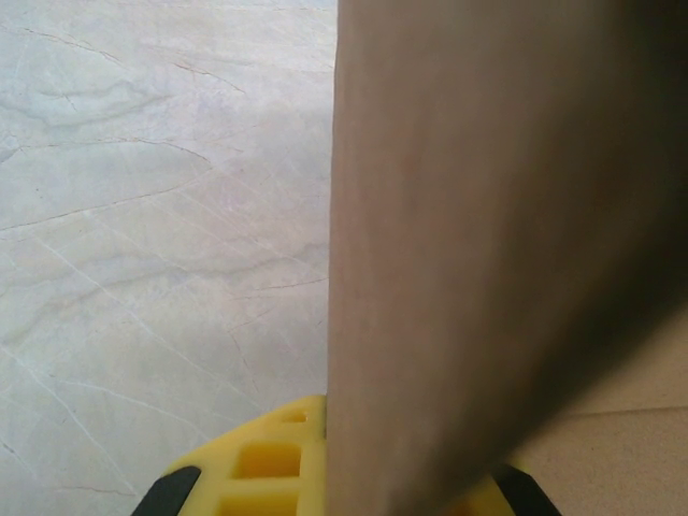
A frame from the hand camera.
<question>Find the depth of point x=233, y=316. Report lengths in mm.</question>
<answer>Roughly 170 millimeters.</answer>
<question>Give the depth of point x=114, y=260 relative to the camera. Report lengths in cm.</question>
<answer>It's 18.0 centimeters away.</answer>
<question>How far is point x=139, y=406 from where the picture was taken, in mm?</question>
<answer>Its depth is about 151 millimeters.</answer>
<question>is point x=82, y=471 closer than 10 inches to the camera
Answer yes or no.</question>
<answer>yes</answer>
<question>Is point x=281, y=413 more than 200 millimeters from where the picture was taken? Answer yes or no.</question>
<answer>no</answer>
